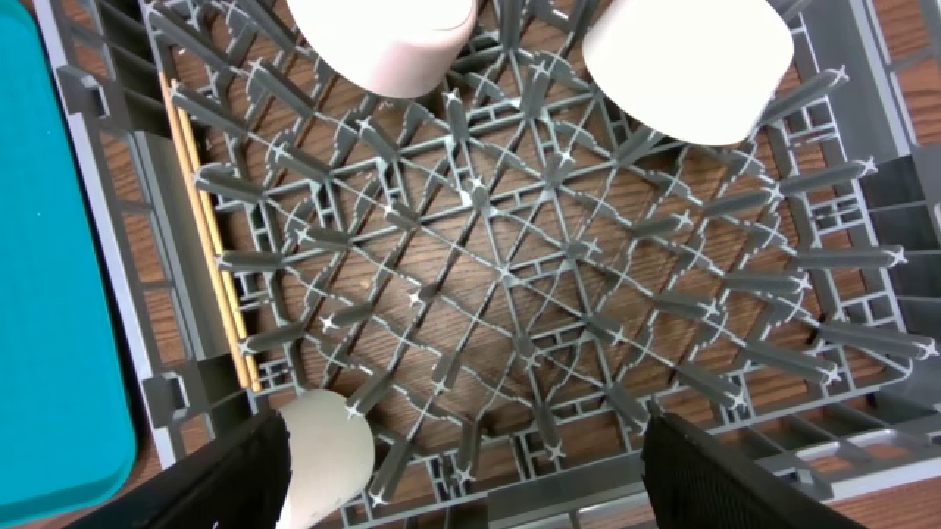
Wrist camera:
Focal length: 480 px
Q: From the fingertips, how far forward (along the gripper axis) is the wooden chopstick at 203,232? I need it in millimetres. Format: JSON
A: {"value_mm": 250}
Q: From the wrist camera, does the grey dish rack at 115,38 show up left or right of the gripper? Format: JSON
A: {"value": "left"}
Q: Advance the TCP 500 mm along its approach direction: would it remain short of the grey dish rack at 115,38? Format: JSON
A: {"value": false}
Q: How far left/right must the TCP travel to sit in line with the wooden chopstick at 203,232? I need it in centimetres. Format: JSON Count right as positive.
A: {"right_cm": -19.3}
